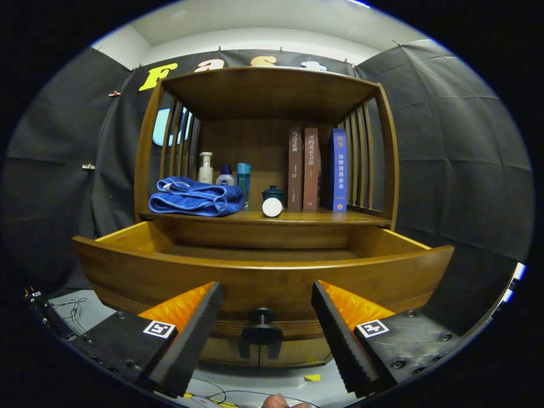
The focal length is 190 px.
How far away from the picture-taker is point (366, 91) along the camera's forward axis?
348 mm

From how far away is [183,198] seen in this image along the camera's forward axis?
0.33 m

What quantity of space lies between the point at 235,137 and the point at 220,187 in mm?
402

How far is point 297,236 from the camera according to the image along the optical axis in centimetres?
47.6

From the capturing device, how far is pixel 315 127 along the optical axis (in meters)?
0.66

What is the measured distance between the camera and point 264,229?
471 millimetres

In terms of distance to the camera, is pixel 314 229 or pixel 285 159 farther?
pixel 285 159

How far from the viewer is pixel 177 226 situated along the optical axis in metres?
0.46

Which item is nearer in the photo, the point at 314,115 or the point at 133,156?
the point at 314,115

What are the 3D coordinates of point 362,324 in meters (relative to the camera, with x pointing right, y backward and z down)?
(0.044, -0.062, 0.065)

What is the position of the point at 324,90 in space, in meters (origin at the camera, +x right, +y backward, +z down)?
(0.141, -0.390, -0.348)

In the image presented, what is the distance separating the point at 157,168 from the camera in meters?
0.94

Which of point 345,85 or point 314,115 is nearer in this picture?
point 345,85

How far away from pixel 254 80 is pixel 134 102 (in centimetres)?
122.6

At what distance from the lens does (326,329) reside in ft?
0.28

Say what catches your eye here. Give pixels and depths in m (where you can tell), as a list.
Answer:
- wooden drawer [265, 271]: 0.143 m
- small white-and-blue bottle [225, 175]: 0.562 m
- dark lidded pot [273, 193]: 0.562 m
- folded blue towel [195, 198]: 0.335 m
- countertop [299, 215]

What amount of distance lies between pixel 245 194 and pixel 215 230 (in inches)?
6.38

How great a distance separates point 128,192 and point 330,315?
130.4cm
